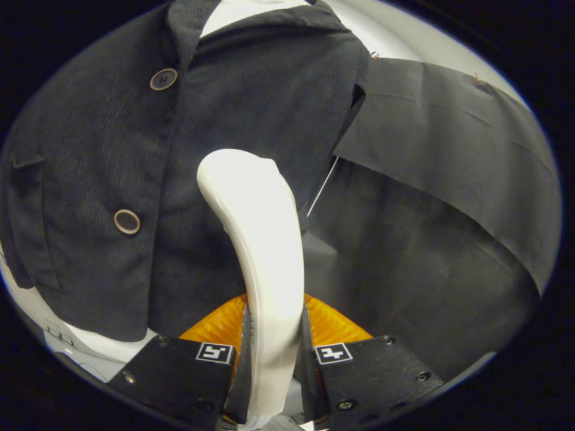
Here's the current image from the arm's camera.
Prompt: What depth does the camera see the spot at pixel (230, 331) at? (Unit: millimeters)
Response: 84 millimeters.

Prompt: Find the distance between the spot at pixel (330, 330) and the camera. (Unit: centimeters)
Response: 8.8 centimeters.

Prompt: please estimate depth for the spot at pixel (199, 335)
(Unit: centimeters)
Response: 7.4 centimeters.

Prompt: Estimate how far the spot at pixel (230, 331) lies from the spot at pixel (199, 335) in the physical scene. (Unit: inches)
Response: 0.7 inches.

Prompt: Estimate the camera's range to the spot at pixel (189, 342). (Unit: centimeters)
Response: 5.9 centimeters.

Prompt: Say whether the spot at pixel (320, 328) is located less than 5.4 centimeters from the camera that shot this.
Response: No.

